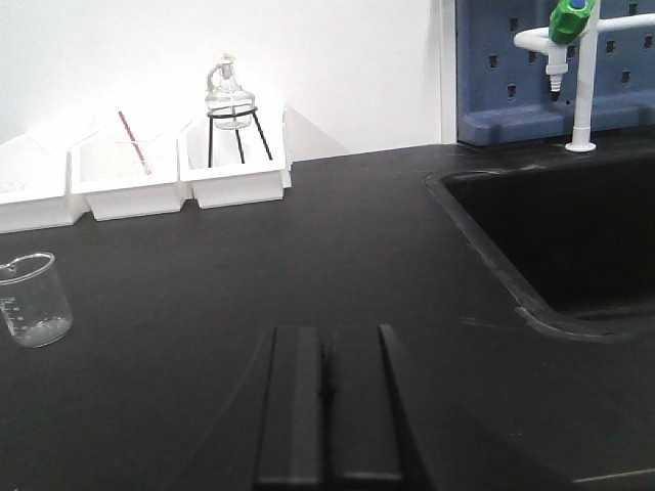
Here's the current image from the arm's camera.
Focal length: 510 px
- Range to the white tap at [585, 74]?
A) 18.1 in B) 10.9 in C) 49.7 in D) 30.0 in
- D
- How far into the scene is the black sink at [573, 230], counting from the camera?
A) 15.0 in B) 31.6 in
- B
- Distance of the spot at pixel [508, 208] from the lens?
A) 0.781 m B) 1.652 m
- A
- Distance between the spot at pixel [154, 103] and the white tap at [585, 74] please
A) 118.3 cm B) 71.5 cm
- B
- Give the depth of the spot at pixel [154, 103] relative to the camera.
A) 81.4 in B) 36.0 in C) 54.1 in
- B
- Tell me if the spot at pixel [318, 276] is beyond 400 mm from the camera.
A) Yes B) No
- A
